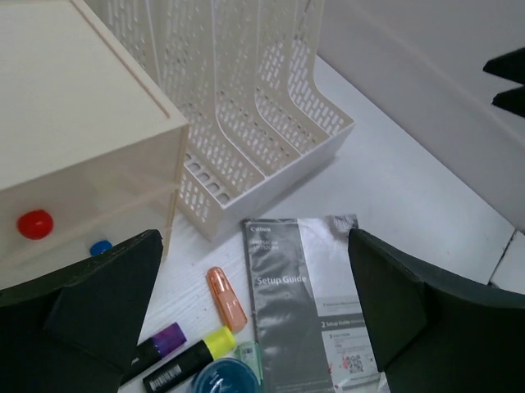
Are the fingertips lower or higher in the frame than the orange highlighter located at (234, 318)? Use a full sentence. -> The fingertips are higher in the frame.
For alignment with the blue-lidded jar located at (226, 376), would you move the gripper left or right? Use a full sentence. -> Relative to the gripper, the blue-lidded jar located at (226, 376) is on the left.
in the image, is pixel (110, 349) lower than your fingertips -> Yes.
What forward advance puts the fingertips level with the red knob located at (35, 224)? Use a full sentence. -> The axial distance from the jaws to the red knob located at (35, 224) is 3.0 cm.
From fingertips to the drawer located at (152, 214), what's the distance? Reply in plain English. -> Straight-line range from the fingertips to the drawer located at (152, 214): 18.4 cm.
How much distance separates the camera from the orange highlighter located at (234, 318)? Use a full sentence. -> From the look of it, the orange highlighter located at (234, 318) is 39.1 cm from the camera.
